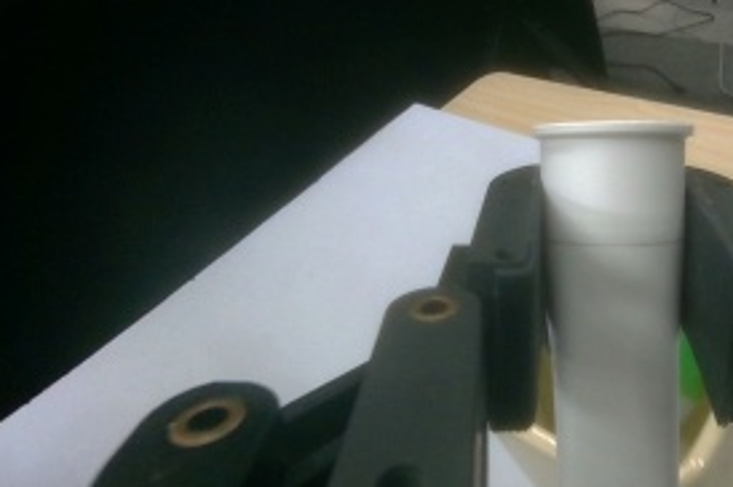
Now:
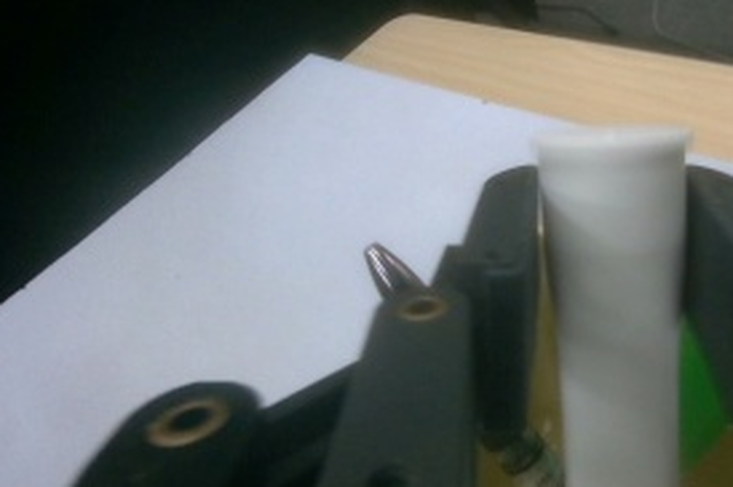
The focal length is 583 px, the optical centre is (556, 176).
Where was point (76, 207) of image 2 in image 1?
[207, 225]
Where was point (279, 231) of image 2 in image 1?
[390, 244]
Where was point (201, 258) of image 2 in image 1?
[329, 262]
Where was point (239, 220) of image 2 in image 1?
[358, 234]
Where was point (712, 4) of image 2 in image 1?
out of view
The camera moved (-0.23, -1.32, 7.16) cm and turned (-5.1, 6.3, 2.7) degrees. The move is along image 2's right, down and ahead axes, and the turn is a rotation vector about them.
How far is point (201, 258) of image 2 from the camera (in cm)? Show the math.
Same point in image 1: (329, 262)
Lens distortion: small
With the camera's turn undone = (329, 262) rotated by (5.1, -6.3, -2.7) degrees = (258, 225)
Parallax in x = 258 − 201 = 57 px
Pixels from centre = 258 − 556 = -298 px
Depth = (focal length × move right − pixels from centre × move ahead) ÷ parallax = (583 × (-0.23) − (-298) × 7.16) ÷ 57 = (-134.09 − (-2133.68)) ÷ 57 = 1999.59 ÷ 57 = 35.1 cm
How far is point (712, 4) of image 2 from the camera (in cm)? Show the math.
Same point in image 1: out of view, so can't triangulate
Depth ≈ 154.7 cm
